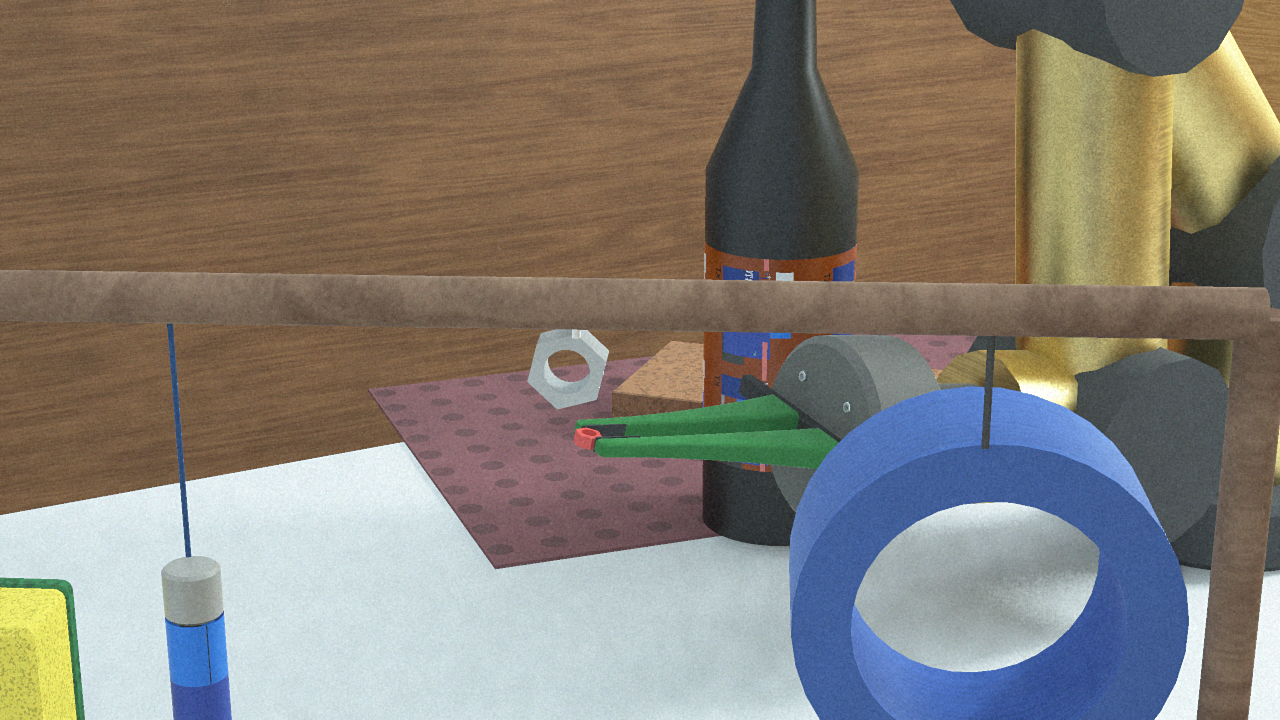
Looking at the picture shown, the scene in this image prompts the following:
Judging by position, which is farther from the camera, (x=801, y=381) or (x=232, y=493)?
(x=232, y=493)

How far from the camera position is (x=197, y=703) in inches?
21.50

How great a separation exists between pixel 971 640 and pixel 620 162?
29.43 inches

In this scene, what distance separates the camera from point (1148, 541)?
53.0cm

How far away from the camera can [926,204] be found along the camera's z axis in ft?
5.652

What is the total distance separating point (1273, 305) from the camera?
91.6 centimetres

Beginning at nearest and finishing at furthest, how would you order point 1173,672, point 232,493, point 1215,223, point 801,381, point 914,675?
point 1173,672, point 914,675, point 801,381, point 1215,223, point 232,493

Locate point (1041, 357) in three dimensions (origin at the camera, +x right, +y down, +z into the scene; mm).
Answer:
(183, -1, 888)

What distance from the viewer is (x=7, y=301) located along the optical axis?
52.0 centimetres

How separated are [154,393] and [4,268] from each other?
144 millimetres

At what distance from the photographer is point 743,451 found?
2.616ft

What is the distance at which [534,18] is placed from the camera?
1491 mm

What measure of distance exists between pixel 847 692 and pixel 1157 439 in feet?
1.228

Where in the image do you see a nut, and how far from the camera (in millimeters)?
[586,438], 775 millimeters

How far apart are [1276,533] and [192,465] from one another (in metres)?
0.818

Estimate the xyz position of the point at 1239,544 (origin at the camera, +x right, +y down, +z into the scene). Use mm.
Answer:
(160, 49, 522)

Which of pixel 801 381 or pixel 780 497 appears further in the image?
pixel 780 497

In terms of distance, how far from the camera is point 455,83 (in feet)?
4.837
